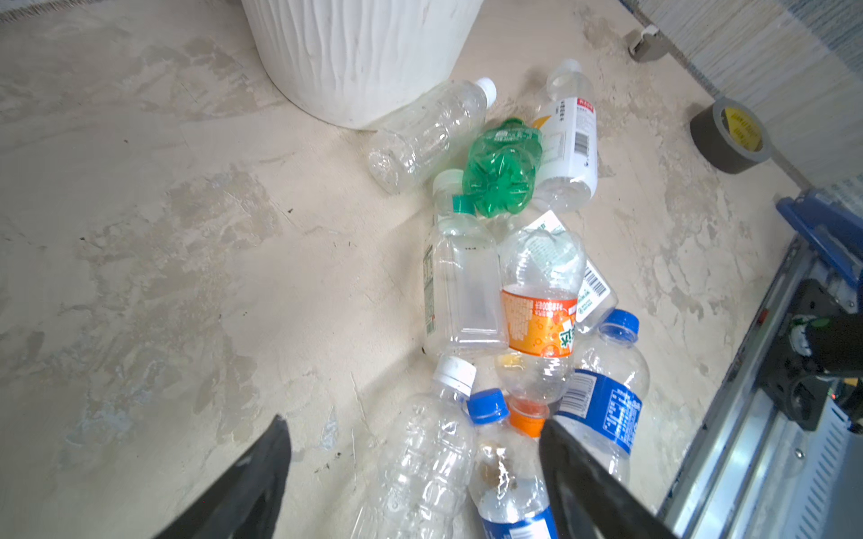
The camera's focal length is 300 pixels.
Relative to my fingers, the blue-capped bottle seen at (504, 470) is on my right.
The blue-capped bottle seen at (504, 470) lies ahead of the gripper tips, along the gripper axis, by 0.067 metres.
